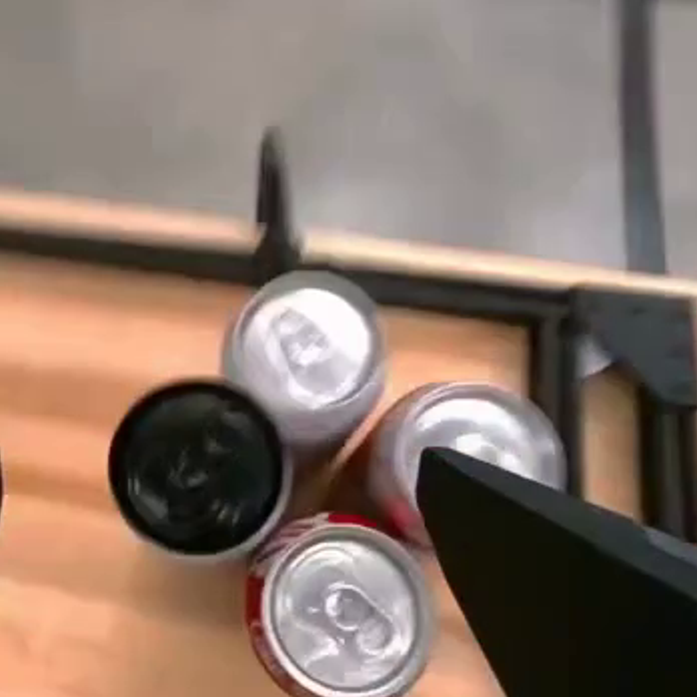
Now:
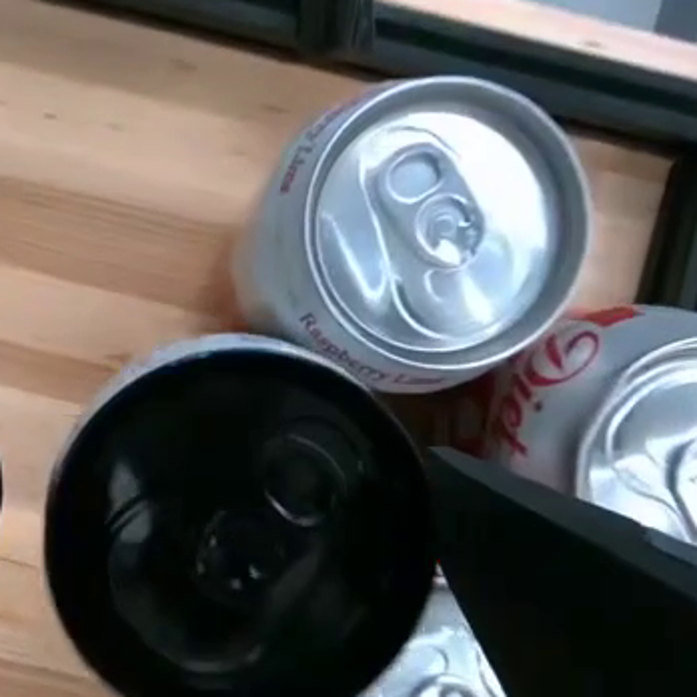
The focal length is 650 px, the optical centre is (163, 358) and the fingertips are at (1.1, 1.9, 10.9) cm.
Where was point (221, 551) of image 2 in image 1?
[185, 466]
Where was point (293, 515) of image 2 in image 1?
[221, 447]
